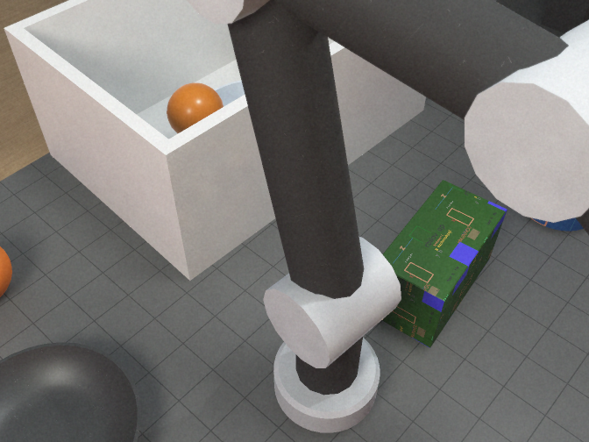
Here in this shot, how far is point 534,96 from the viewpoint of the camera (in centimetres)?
27.0

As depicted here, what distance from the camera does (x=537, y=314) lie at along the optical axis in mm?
635

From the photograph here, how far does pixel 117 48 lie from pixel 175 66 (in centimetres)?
9.5

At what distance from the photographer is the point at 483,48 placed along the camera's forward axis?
0.942ft

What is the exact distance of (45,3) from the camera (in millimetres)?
2229

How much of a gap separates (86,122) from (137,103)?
0.644 feet

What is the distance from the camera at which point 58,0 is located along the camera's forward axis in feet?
7.350

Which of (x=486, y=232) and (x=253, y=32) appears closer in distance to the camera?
(x=253, y=32)

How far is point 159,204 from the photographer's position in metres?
0.605

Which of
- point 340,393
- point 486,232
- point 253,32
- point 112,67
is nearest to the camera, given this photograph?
point 253,32

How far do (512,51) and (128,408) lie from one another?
418 mm

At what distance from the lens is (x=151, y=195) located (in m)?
0.608

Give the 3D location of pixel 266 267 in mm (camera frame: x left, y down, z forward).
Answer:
(29, 47, 672)

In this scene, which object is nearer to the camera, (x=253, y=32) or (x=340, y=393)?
(x=253, y=32)

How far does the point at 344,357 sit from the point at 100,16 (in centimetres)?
45.8

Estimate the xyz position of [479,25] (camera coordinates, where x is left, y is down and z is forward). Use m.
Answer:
(-0.081, -0.085, 0.289)

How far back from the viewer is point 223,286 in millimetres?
656

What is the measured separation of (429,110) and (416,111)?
2.3cm

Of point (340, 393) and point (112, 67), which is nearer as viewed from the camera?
point (340, 393)

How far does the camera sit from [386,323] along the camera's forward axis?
0.628m

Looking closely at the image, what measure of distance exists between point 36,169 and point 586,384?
62.1 centimetres

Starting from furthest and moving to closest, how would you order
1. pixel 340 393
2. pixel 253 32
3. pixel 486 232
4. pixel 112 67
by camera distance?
pixel 112 67 > pixel 486 232 > pixel 340 393 > pixel 253 32

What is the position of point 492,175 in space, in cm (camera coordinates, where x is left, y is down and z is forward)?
(-9.3, -2.1, 31.1)
